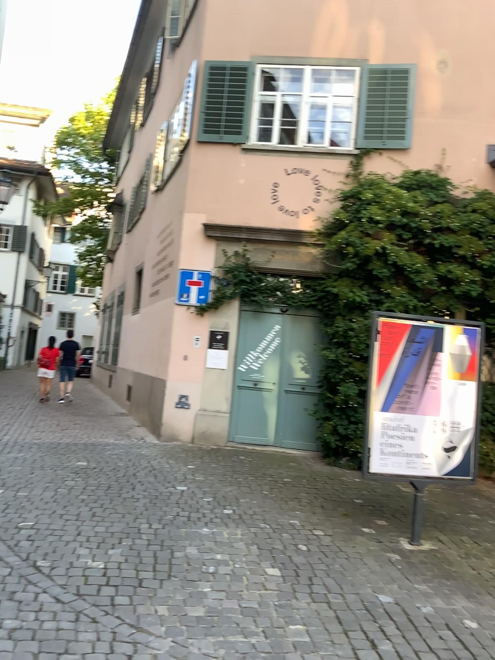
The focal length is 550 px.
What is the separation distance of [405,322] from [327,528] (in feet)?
6.21

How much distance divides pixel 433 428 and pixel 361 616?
1913 millimetres

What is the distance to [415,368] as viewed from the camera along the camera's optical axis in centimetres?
473

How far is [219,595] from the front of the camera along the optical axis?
329 cm

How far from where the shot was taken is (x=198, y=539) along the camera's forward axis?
4.16 metres

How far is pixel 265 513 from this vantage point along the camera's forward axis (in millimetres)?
4930

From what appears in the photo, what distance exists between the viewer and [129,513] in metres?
4.55

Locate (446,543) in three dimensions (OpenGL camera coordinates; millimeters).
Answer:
(1657, -1837, -4559)

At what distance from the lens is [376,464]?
4629mm

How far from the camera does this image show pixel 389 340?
15.5ft

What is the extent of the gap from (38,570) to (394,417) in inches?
116

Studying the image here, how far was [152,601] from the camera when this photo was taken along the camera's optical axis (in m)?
3.13

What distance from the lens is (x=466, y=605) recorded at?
3504mm

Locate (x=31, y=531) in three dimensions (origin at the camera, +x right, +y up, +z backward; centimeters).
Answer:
(-155, -150, -396)

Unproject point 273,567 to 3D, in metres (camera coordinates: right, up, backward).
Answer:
(0.18, -1.68, -3.78)
